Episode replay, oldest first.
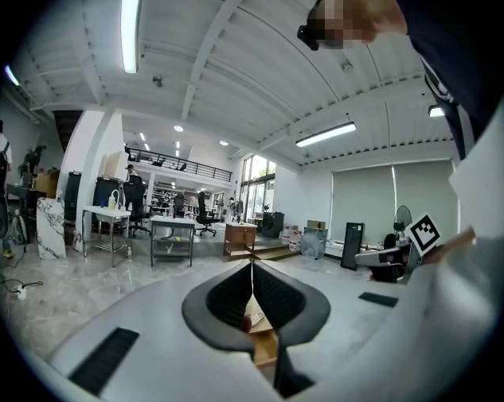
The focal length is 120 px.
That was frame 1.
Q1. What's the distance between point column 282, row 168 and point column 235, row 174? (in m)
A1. 2.55

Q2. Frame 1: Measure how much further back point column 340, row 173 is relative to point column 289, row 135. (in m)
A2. 1.01

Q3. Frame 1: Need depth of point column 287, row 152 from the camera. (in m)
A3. 3.33

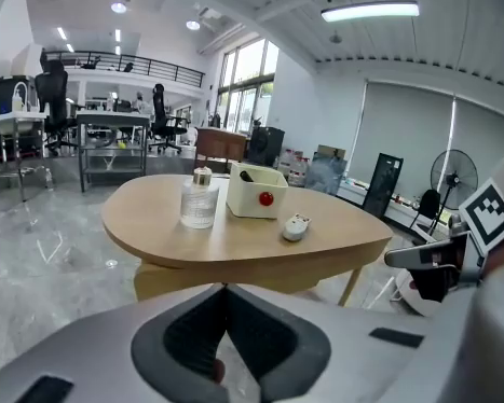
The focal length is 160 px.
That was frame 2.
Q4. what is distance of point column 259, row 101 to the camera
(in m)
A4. 4.80

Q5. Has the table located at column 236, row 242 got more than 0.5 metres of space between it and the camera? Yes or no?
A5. No

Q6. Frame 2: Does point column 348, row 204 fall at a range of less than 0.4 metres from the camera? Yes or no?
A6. No

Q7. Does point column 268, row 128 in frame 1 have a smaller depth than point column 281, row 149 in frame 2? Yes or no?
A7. Yes

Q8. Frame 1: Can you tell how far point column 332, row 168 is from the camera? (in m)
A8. 3.31

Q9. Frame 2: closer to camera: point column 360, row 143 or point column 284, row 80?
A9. point column 360, row 143

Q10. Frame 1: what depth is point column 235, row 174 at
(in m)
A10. 6.27

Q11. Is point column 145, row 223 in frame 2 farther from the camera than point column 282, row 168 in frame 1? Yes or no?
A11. No

